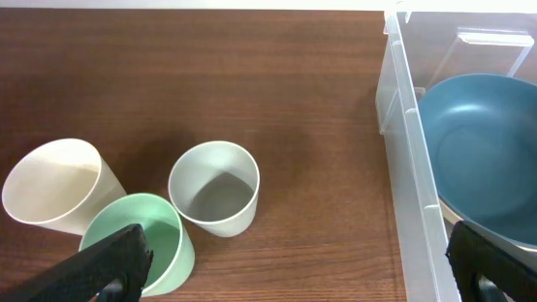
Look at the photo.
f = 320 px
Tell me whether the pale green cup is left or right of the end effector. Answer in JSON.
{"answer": "left"}
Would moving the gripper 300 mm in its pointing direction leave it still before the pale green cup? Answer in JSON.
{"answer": false}
